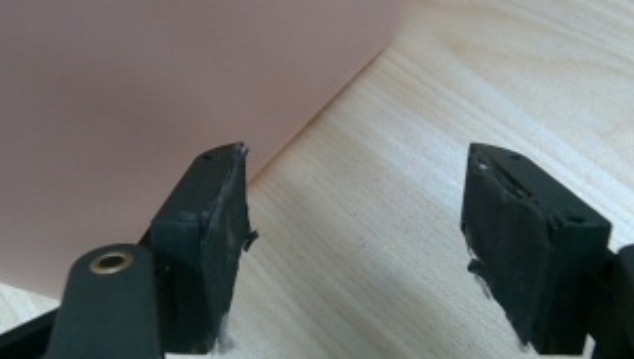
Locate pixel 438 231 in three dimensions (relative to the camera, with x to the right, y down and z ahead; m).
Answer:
(0.036, 0.015, 0.137)

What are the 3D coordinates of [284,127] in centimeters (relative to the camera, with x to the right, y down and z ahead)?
(-1.0, -1.7, 14.6)

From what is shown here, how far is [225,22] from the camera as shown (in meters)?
0.099

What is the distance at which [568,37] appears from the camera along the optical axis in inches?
6.41

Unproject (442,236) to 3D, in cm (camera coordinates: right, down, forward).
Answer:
(3.7, 1.6, 13.7)

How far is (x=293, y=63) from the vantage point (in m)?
0.128

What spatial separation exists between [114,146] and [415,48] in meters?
0.113

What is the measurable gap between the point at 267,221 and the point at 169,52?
6.6 centimetres

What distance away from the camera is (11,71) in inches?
2.78

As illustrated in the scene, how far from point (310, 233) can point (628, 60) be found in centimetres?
12.4

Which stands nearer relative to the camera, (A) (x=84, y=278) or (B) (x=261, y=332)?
(A) (x=84, y=278)

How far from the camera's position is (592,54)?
159 mm

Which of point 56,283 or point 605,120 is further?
point 605,120

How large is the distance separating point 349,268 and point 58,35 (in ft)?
0.308

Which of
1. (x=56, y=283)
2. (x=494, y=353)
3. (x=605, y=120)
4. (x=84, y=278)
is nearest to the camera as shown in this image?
(x=84, y=278)

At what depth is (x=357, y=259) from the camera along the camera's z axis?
136 mm

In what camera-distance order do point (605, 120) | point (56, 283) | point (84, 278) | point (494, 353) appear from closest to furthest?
point (84, 278)
point (56, 283)
point (494, 353)
point (605, 120)

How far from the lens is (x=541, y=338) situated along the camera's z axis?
7.6 centimetres

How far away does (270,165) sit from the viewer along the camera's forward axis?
5.98 inches

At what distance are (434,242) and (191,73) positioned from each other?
82mm

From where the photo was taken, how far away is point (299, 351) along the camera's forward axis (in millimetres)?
127

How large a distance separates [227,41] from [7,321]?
0.107 metres
